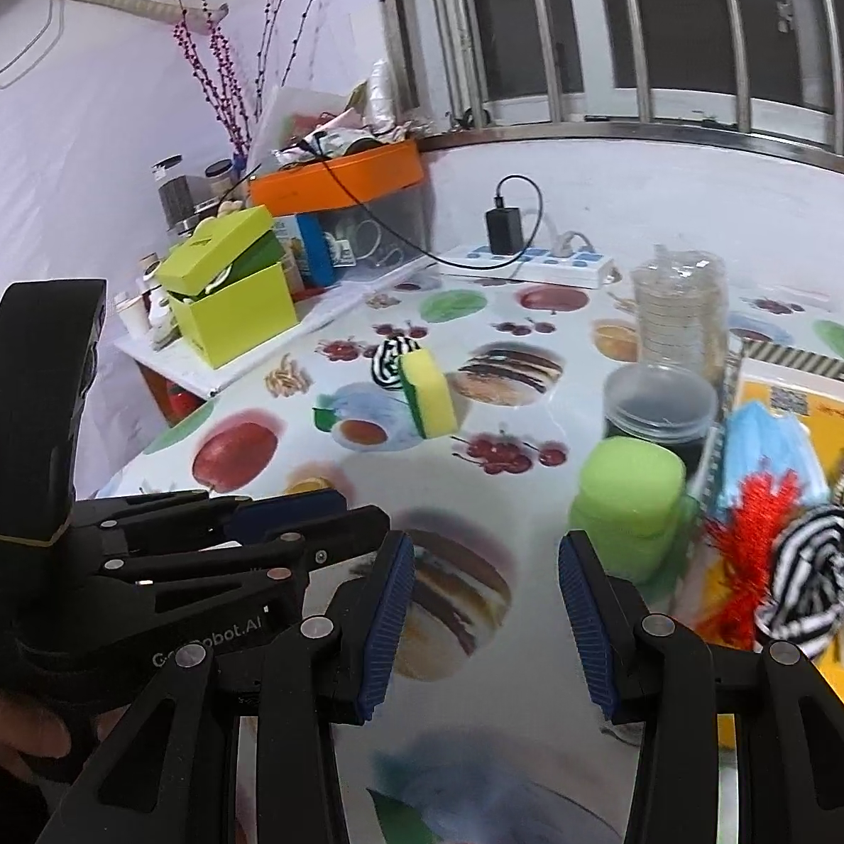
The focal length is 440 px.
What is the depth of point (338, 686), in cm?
6.6
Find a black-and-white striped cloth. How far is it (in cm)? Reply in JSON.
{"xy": [384, 365], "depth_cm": 40.0}
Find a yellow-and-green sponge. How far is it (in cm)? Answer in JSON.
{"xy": [423, 384], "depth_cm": 30.2}
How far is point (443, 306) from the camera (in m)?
0.525
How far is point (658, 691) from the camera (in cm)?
6.3
